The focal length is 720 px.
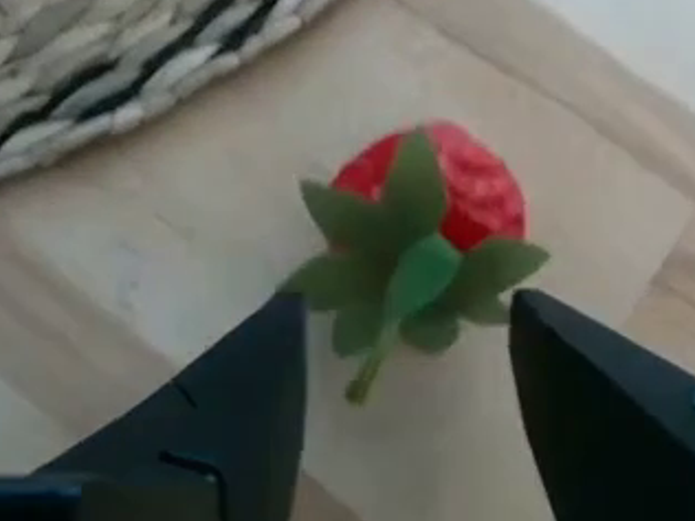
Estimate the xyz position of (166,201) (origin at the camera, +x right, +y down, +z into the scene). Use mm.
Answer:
(-33, -11, 130)

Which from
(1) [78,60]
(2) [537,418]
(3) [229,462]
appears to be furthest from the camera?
(1) [78,60]

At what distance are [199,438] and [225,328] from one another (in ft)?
0.207

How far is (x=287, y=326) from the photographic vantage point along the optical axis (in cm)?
9.3

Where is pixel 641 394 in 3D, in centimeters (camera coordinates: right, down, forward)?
(3.0, 1.3, 7.2)

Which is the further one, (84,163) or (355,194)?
(84,163)

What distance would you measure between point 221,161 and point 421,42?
4.6cm

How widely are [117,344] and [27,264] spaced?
0.070ft

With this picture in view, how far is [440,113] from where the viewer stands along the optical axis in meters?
0.137

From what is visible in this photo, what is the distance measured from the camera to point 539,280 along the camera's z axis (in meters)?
0.133

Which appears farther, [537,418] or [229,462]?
[537,418]

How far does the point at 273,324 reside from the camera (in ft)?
0.305

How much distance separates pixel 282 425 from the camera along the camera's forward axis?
0.085 metres

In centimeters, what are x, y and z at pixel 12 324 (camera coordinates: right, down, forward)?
(-5.7, 1.1, 12.4)

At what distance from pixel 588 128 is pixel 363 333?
0.215ft

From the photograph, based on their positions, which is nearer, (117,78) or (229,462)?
(229,462)

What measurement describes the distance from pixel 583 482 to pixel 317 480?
53mm

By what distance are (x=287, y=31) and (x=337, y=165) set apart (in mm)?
28

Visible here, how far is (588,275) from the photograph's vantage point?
134 mm

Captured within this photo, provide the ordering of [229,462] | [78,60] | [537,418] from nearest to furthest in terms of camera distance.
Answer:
[229,462]
[537,418]
[78,60]

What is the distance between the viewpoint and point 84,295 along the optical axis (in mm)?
126

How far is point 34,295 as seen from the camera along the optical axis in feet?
0.410

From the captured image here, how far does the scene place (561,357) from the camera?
8.6 centimetres
